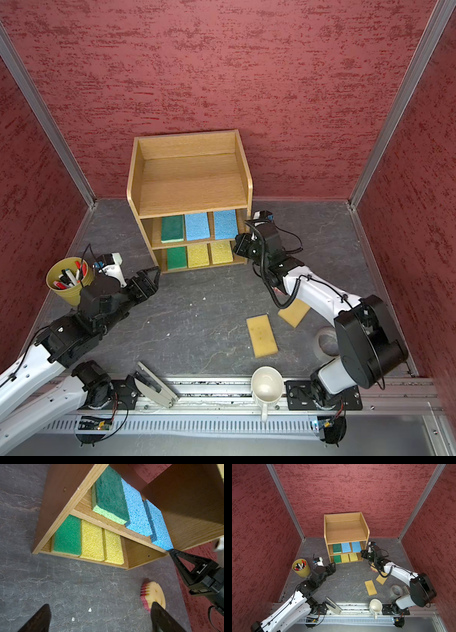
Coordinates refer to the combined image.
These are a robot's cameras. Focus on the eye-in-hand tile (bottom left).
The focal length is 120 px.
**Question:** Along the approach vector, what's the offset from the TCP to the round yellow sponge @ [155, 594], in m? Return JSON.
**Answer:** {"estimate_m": 0.256}

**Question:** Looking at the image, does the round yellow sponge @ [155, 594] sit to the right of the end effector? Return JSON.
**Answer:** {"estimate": true}

